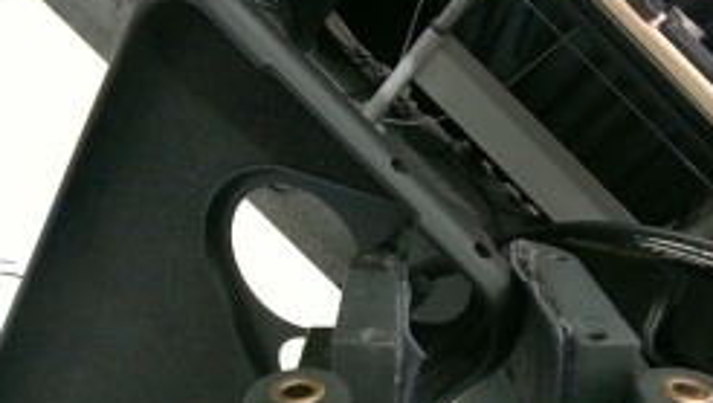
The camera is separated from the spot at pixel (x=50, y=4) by 139.9 centimetres.
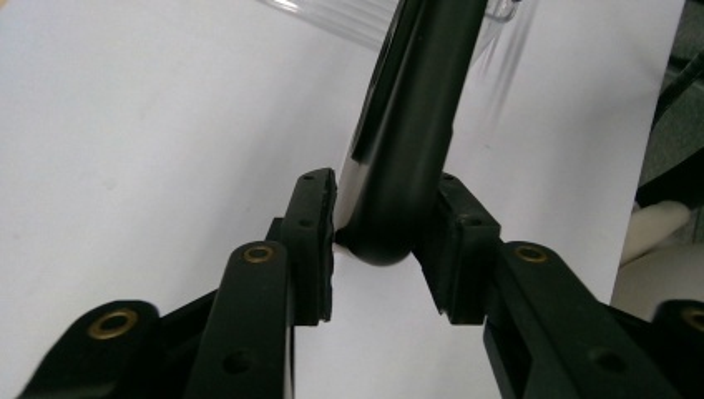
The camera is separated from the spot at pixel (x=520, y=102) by 28.9 centimetres.
